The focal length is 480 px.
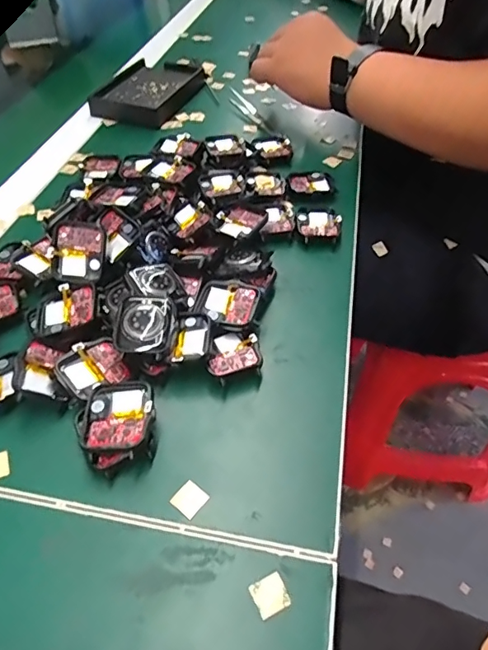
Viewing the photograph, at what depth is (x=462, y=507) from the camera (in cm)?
100.9

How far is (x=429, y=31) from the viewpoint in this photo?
447 mm

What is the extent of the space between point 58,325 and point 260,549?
7.45 inches

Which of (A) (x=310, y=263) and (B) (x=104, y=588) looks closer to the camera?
(B) (x=104, y=588)

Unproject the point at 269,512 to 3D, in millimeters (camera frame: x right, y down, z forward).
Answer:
(14, 103, 269)

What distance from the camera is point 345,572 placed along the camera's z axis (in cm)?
91.1

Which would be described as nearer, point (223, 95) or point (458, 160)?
point (458, 160)

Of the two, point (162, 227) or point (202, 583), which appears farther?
point (162, 227)

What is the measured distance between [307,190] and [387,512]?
30.74 inches

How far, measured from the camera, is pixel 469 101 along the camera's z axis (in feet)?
1.27

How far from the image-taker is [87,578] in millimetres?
236

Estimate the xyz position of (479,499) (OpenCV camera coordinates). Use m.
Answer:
(0.492, 0.364, 1.016)

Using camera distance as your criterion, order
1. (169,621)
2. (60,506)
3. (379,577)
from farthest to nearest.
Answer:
(379,577), (60,506), (169,621)

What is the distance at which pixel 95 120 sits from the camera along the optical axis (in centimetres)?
56.0

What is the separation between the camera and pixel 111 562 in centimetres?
24.0

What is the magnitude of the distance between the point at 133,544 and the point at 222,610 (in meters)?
0.05

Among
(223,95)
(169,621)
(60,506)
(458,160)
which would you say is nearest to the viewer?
(169,621)

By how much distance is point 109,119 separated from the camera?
21.84 inches

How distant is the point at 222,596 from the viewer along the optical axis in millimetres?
230

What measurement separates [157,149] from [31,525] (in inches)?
13.48

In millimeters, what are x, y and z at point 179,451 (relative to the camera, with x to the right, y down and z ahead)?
(-38, 73, 285)

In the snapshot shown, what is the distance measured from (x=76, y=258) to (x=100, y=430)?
132 millimetres

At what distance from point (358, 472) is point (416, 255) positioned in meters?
0.57
